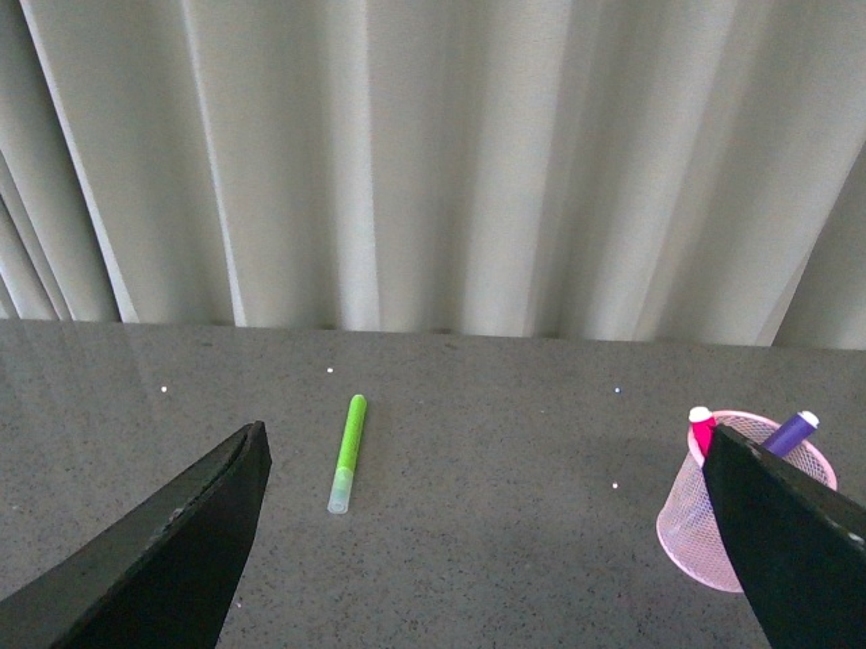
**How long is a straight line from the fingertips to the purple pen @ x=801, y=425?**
36.7 centimeters

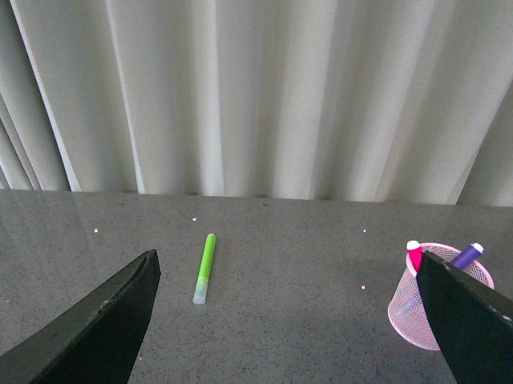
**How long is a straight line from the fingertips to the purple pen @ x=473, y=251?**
36.8 centimeters

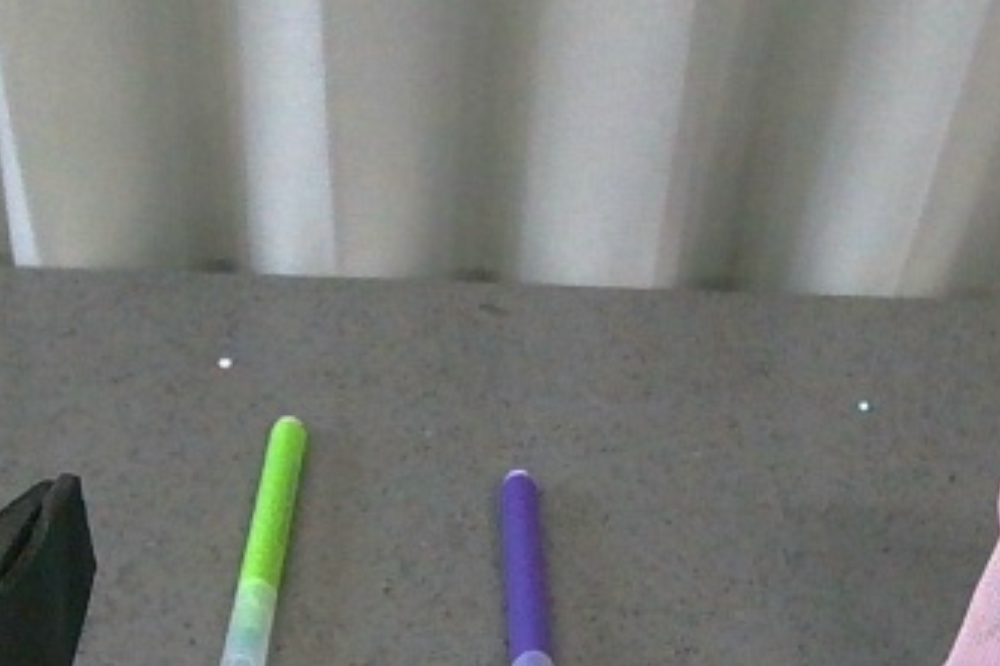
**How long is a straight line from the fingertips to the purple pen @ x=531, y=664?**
34.3 centimeters

